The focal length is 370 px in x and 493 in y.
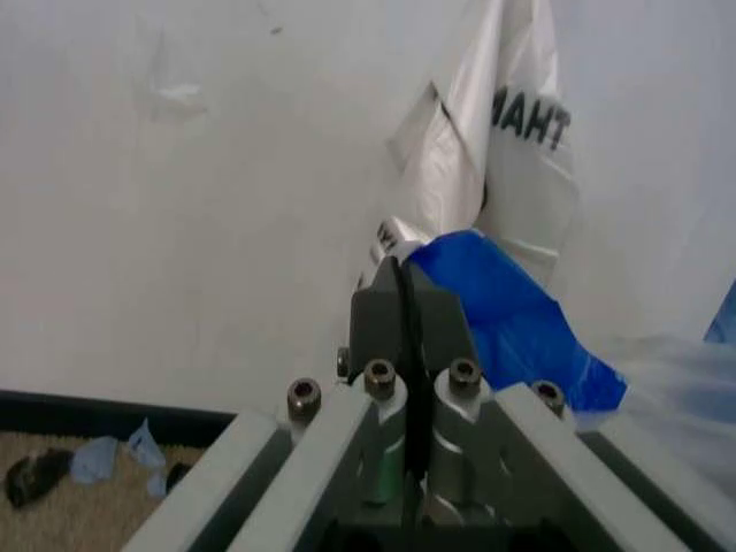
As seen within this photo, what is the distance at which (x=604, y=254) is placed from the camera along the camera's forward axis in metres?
0.535

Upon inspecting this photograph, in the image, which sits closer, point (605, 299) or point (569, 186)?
point (569, 186)

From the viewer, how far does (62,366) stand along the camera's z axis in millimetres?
466

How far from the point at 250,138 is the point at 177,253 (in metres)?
0.138

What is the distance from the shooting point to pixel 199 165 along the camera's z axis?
0.412 meters

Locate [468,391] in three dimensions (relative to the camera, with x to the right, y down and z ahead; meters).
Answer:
(0.024, 0.019, 0.082)

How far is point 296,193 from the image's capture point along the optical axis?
43.8cm

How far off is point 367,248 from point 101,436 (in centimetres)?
40.5

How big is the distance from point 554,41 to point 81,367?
63.9cm

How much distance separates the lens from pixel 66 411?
477 mm

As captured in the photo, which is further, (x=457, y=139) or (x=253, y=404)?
(x=253, y=404)

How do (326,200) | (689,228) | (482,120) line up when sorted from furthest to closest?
(689,228) > (326,200) > (482,120)

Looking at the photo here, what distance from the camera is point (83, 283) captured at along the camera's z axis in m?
0.436

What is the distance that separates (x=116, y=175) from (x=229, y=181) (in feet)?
0.394

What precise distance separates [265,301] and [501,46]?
359mm

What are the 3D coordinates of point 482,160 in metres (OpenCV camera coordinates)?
(0.120, -0.089, 0.370)

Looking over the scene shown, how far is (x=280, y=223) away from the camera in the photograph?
0.446 metres

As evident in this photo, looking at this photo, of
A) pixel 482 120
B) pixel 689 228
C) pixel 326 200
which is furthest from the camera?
pixel 689 228

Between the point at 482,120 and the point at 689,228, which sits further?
the point at 689,228

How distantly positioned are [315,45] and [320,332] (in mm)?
266

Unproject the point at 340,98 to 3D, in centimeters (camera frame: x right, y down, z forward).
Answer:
(-2.5, -15.1, 41.1)

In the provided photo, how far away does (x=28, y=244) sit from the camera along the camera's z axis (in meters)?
0.414

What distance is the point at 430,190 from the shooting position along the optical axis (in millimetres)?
403
